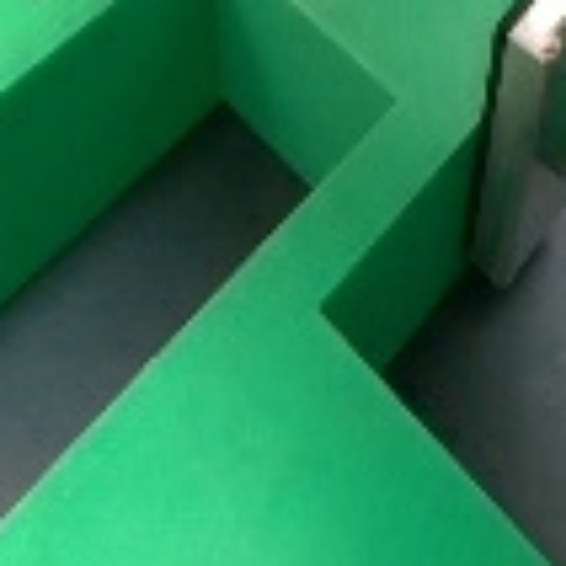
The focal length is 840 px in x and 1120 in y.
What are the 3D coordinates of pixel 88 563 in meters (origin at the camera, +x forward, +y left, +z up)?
(0.089, 0.020, -0.022)

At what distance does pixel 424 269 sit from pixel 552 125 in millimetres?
26

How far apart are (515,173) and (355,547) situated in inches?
1.91

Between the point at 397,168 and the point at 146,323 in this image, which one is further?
the point at 146,323

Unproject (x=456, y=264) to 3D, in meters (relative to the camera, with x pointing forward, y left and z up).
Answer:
(0.133, -0.028, 0.002)

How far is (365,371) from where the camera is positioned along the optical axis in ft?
0.324

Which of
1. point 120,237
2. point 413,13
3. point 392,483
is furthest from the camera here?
point 120,237

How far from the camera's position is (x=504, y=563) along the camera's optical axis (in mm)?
88

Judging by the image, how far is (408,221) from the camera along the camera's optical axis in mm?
112

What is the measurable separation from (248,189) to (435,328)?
1.52 inches

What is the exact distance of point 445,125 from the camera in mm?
115

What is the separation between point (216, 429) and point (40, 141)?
54 mm

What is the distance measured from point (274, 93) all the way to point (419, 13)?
2.9 cm

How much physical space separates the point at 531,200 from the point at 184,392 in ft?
0.181

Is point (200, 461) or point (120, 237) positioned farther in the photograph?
point (120, 237)

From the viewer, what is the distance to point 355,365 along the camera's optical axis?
0.099 metres

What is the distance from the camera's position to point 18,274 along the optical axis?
14.0cm

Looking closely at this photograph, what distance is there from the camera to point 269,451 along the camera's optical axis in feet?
0.309

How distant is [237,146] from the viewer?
15.5cm

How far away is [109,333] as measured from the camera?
138mm

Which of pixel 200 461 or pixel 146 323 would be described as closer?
pixel 200 461

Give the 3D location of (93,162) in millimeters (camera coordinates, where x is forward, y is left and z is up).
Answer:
(141, 32, 15)

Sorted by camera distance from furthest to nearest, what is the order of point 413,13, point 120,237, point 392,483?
1. point 120,237
2. point 413,13
3. point 392,483
